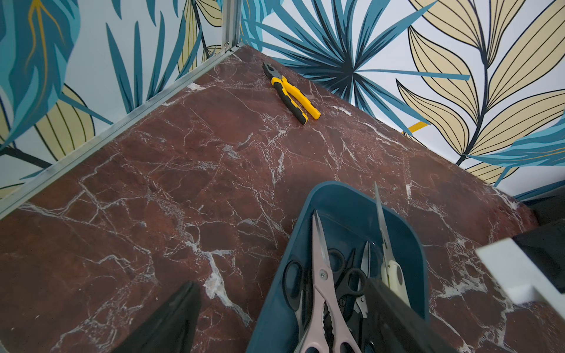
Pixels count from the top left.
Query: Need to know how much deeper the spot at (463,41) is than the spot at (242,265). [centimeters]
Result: Approx. 12 centimeters.
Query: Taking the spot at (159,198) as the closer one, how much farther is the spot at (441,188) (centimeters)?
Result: Approx. 17 centimeters.
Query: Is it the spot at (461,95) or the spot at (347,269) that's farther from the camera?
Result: The spot at (461,95).
